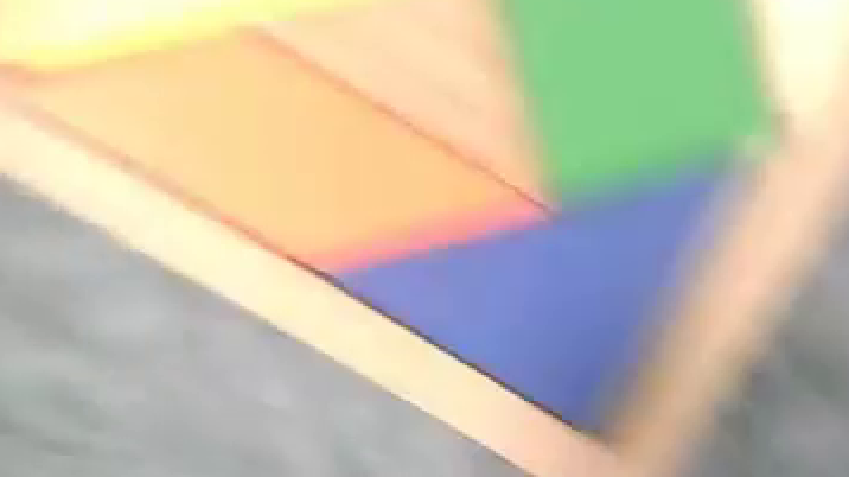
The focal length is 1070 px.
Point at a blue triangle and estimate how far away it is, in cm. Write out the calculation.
Position in the image: (546, 304)
Endpoints: (536, 227), (597, 426)
Apparent size = √((597 − 536)² + (426 − 227)²) = 208 px
True size ≈ 3.4 cm
Depth = focal length × true size / apparent size = 1070 × 3.4 / 208 = 17.5 cm
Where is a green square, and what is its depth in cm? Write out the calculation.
Position in the image: (624, 13)
Endpoints: (520, 78), (747, 28)
Apparent size = √((747 − 520)² + (78 − 28)²) = 232 px
True size ≈ 3.4 cm
Depth = focal length × true size / apparent size = 1070 × 3.4 / 232 = 15.7 cm
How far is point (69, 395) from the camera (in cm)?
17.0
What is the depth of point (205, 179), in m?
0.160
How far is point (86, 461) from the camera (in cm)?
17.2
